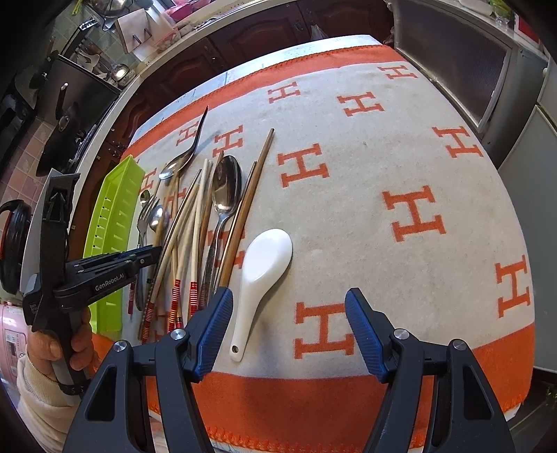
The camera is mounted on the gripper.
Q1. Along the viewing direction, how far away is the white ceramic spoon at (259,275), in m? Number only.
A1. 0.161

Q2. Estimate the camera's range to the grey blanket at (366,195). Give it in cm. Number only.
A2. 17.2

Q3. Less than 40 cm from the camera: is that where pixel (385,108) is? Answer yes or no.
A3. Yes

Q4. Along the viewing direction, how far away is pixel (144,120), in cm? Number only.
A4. 63.6

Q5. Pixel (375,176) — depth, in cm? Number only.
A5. 17.4

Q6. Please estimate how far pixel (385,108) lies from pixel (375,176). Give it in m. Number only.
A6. 0.103

